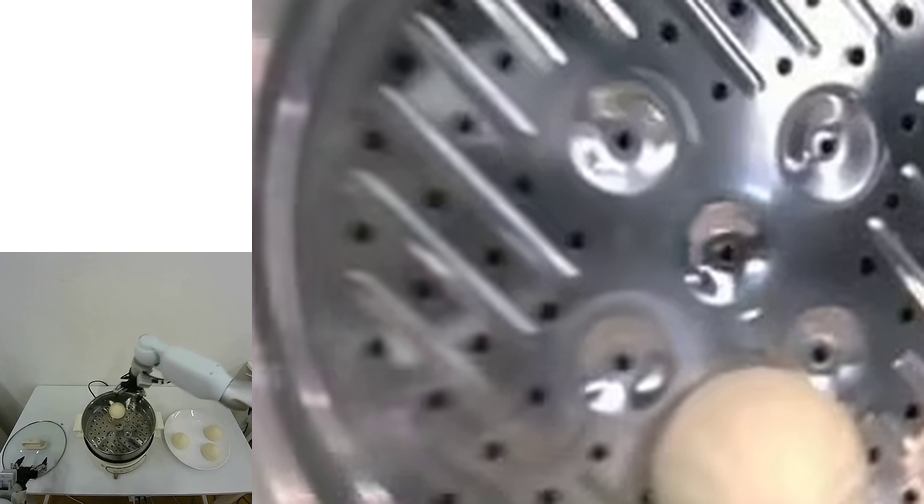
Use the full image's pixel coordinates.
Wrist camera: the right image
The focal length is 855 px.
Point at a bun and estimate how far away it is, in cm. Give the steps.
Location: (760, 479)
Endpoints: (651, 482), (868, 482)
Size in pixels = 868 − 651 = 217 px
True size ≈ 7.2 cm
Distance = focal length × true size / size in pixels = 855 × 7.2 / 217 = 28.4 cm
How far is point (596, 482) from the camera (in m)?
0.29
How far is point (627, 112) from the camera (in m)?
0.28
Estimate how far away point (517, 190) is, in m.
0.27
